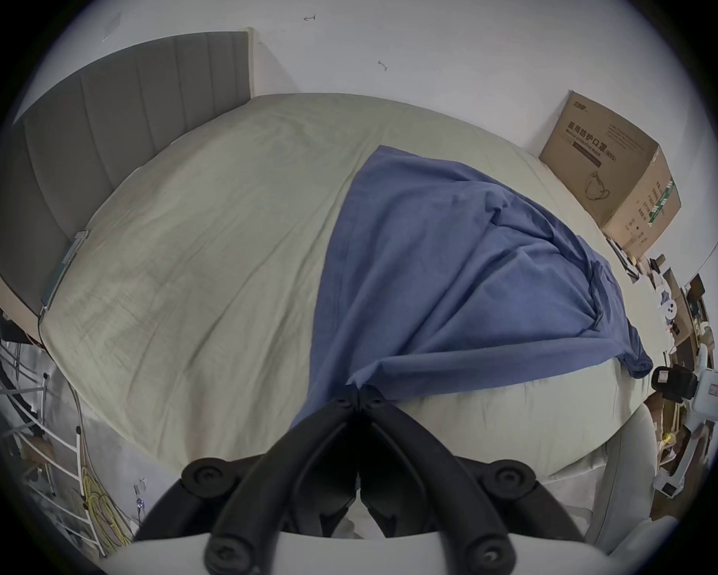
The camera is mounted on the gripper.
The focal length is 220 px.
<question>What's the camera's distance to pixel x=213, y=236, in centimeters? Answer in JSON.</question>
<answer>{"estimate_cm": 19.4}</answer>
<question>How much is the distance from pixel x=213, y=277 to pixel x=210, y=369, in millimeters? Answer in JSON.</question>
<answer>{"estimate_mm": 83}</answer>
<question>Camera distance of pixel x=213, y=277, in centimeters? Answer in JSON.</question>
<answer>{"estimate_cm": 16.8}</answer>
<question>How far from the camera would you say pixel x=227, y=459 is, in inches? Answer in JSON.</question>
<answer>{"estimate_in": 3.8}</answer>
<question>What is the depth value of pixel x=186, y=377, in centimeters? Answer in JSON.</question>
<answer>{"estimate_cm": 11.9}</answer>
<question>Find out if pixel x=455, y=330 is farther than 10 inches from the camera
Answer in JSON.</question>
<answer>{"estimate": false}</answer>
